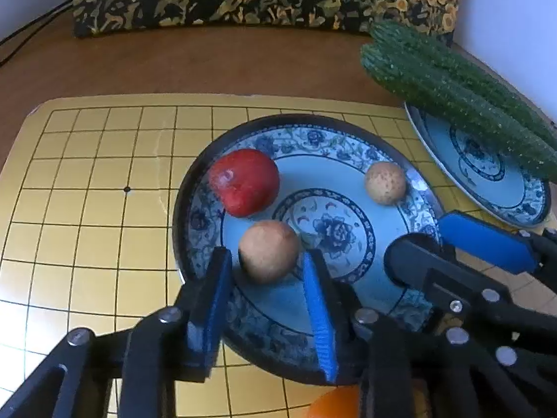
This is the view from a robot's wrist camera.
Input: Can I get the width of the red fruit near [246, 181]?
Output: That'd be about 3.0cm.
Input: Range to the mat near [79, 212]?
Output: About 13.8cm from the camera.
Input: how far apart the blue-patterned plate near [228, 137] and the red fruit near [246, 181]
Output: It comes to 4.3cm.
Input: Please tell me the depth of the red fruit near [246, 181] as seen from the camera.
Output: It's 13.1cm away.
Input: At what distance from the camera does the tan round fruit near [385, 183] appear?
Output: Maybe 15.3cm.
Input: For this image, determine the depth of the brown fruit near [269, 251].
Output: Maybe 11.6cm.
